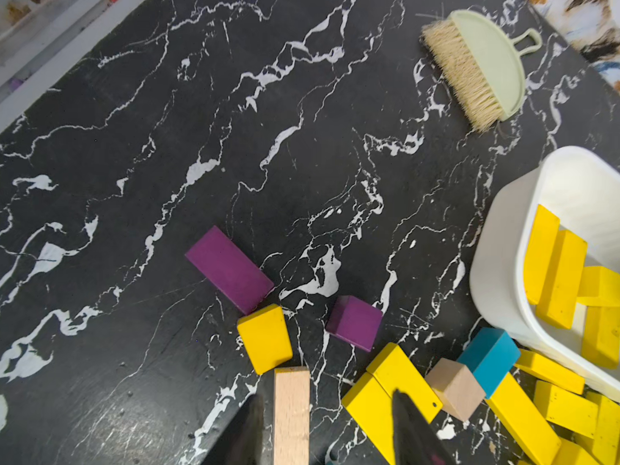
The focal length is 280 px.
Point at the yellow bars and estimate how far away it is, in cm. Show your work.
Pixel: (521, 422)
Opposite edges: (510, 434), (539, 412)
Size in pixels = √((539 − 510)² + (434 − 412)²) = 36 px
Physical size ≈ 3.3 cm
Depth = focal length × physical size ÷ size in pixels = 280 × 3.3 ÷ 36 = 25.7 cm
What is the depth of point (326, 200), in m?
0.244
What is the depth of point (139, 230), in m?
0.202
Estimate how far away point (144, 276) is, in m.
0.199
